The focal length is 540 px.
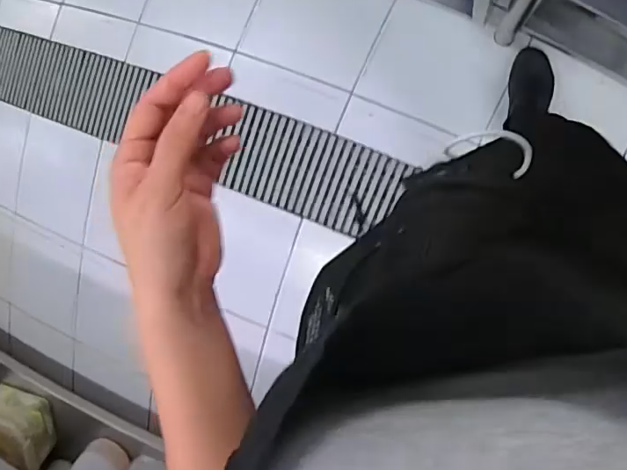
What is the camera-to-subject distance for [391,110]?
3.803 feet

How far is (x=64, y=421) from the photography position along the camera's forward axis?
1.299 m

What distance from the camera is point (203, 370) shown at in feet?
0.977

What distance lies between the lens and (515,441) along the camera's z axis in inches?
6.37

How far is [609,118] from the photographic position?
101.5 centimetres

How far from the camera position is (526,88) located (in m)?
1.032

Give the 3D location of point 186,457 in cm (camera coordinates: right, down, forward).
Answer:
(-8.4, 12.5, 30.1)

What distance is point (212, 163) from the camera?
317 mm

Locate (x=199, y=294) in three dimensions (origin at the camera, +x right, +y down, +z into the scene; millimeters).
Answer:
(-63, 30, 293)

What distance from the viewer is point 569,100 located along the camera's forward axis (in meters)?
1.030

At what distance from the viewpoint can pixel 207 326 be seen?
302 mm
